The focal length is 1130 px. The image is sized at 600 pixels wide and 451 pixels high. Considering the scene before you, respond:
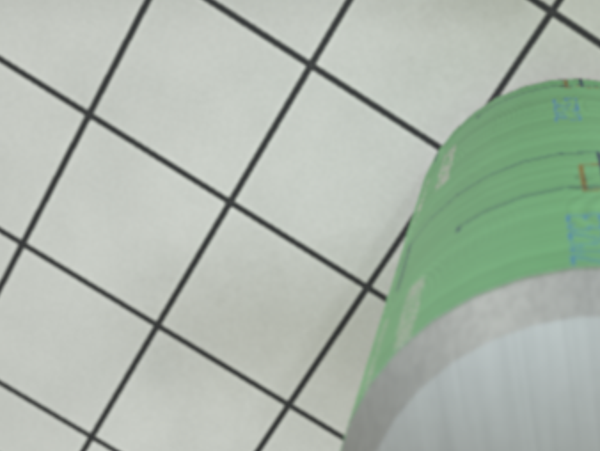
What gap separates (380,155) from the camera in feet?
0.807

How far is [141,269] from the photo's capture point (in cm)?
26.5

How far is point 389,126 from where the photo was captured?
0.244 metres

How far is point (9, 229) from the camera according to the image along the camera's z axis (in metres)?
0.268

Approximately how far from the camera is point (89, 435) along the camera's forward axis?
28.2 centimetres

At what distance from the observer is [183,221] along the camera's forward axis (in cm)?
25.9

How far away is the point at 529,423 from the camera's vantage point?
0.126 meters
